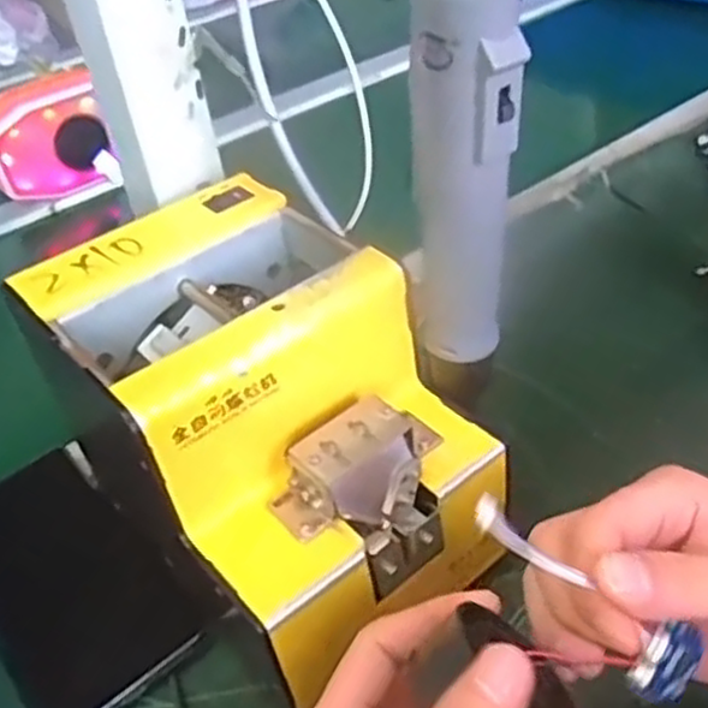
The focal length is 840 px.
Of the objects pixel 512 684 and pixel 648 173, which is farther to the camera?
pixel 648 173

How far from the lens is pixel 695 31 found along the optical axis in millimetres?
986

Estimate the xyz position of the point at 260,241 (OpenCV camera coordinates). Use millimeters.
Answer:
(-43, -53, 394)

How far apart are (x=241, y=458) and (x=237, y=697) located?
0.112 meters

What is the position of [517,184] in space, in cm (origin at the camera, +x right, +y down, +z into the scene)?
(25.1, -26.0, 126.1)

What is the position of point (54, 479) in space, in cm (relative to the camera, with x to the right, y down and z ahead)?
(-15.5, 6.5, 45.5)

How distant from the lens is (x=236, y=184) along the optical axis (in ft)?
1.337

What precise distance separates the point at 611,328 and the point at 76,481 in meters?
0.329

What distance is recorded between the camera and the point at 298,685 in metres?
0.341

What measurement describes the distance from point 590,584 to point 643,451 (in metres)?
0.223

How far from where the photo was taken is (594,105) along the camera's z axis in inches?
44.33

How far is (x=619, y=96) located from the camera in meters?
1.100

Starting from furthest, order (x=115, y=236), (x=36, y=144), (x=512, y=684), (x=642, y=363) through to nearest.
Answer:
(x=36, y=144)
(x=642, y=363)
(x=115, y=236)
(x=512, y=684)

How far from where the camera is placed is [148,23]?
15.33 inches

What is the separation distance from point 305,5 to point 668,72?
527 millimetres

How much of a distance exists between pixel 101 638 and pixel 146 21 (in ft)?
0.920

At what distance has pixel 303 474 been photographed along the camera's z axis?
1.065 feet

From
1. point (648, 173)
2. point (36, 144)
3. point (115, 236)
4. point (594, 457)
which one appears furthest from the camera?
point (36, 144)

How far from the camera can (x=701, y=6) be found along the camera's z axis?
96.6 centimetres

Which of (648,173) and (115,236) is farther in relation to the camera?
(648,173)

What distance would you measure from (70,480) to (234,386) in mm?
182

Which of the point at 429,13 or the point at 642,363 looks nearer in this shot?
the point at 429,13

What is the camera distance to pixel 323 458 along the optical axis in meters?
0.320
